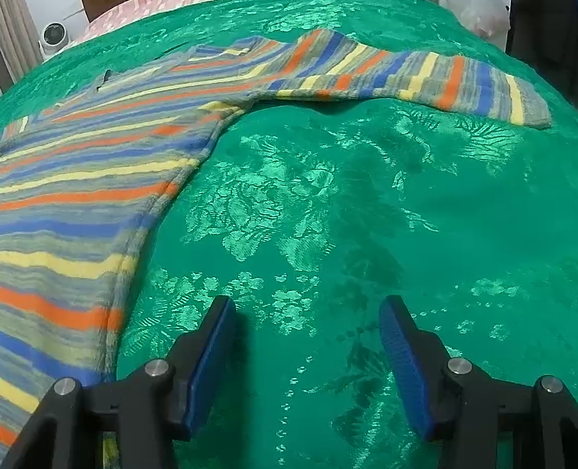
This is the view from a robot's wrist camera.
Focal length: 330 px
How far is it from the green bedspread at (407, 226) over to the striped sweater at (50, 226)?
0.216 meters.
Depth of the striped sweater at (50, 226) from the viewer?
0.176 meters.
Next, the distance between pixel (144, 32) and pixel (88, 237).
0.832 meters.
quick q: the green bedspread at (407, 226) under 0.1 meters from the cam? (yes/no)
No.
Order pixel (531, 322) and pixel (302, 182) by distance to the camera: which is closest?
Pixel (531, 322).
